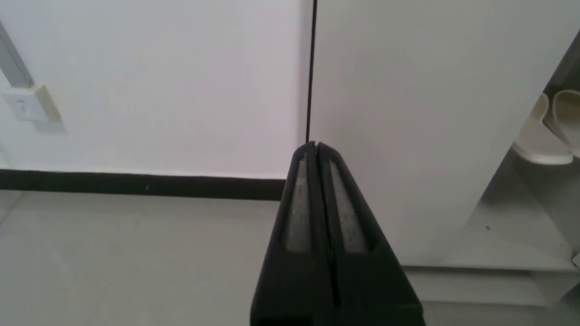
Find the distance between the surface at 85,225 and the camera. Measure in cm. 75.7 cm.
From where this photo was taken, how far away is the surface at 569,197 in cm? 56.5 cm.
farther from camera: the surface at 515,149 or the surface at 531,201? The surface at 531,201.
